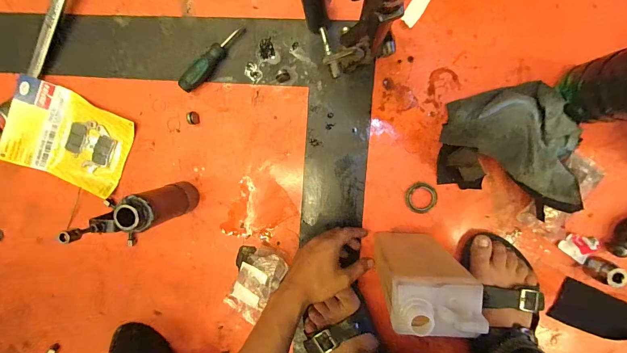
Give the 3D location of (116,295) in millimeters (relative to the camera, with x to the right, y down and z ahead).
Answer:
(-374, 225, 597)

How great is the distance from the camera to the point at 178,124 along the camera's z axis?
0.53 m

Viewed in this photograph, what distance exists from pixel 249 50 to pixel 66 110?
0.33m

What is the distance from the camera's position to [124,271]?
59.1cm

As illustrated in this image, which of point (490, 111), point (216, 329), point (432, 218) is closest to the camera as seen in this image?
point (490, 111)

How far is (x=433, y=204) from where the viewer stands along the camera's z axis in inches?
19.80

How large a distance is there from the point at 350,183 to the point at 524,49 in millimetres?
332

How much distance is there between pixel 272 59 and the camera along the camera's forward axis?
0.50 metres

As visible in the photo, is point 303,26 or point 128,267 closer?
point 303,26

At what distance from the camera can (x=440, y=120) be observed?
49.1cm

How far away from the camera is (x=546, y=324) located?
525 mm

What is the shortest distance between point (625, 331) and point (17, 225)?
1.11 metres

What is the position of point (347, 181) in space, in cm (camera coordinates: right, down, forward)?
(5.7, 0.8, 51.8)

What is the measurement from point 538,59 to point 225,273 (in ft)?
2.00

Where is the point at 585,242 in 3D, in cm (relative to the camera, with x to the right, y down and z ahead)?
(42.0, 10.1, 48.5)

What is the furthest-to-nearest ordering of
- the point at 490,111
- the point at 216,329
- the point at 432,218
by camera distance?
the point at 216,329 → the point at 432,218 → the point at 490,111

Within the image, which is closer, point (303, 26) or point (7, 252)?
point (303, 26)

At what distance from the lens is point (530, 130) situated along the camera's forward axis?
43.9 cm

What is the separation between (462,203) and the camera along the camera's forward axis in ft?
1.67

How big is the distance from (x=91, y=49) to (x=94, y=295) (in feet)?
1.47

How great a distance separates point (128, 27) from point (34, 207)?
365mm

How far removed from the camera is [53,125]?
0.54 meters

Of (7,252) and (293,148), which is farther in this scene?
(7,252)
